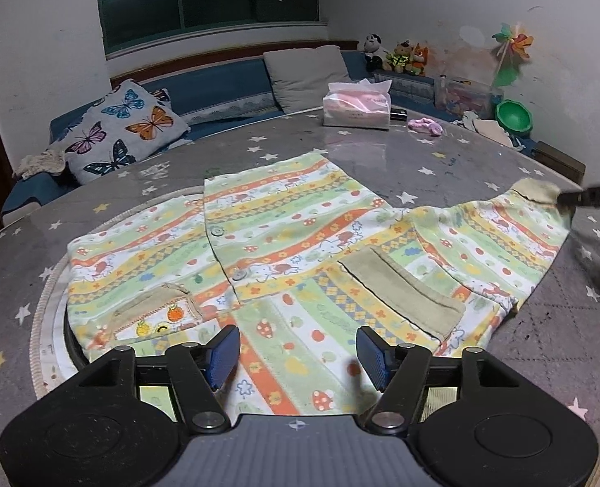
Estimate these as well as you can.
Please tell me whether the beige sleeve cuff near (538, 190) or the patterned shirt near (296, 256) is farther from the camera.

The beige sleeve cuff

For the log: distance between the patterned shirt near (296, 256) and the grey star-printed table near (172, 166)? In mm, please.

About 295 millimetres

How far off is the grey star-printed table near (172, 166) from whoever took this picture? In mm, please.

About 438 millimetres

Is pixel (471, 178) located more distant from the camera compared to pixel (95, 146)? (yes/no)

No

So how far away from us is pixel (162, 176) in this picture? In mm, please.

About 410 millimetres

